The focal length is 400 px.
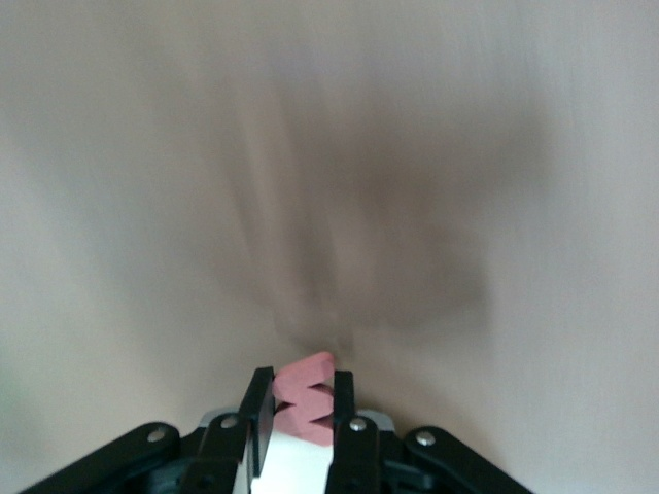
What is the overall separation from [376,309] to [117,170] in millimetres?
142

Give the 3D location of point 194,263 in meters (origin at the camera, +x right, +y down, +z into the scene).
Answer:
(-0.069, 0.008, 0.200)

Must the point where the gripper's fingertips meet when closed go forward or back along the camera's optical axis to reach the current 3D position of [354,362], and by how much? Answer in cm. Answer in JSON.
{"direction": "forward", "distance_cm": 2.9}

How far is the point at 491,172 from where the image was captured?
0.495 feet

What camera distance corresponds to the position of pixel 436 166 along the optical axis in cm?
15.6

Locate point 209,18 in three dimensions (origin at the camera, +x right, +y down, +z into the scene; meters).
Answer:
(-0.050, -0.094, 0.161)

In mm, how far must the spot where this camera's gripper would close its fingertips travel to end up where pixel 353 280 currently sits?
52

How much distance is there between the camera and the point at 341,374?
0.150 meters

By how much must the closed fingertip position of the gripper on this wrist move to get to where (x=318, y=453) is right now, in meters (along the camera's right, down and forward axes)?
(0.004, 0.047, 0.043)

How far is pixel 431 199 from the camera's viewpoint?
160 millimetres

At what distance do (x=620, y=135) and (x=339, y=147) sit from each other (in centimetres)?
10.0

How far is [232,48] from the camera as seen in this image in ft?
0.532

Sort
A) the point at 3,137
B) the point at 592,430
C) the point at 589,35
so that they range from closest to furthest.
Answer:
1. the point at 589,35
2. the point at 592,430
3. the point at 3,137

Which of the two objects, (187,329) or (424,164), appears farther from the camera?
(187,329)

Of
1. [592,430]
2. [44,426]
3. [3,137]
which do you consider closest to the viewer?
[592,430]

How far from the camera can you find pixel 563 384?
0.169 metres

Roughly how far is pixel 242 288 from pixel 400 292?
7.7 centimetres

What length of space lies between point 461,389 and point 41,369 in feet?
0.850

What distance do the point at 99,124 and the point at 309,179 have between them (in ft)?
0.354

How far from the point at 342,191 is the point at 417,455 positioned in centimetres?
10.3

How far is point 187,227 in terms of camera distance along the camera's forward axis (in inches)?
7.64

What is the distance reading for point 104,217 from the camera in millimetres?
206

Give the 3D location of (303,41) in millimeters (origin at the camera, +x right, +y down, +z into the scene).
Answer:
(-11, -81, 154)

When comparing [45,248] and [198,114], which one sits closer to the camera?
[198,114]

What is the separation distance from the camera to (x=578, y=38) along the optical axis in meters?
0.131

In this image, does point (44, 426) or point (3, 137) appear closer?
point (3, 137)

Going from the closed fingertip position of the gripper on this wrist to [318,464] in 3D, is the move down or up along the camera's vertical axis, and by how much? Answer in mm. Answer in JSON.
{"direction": "down", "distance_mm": 55}
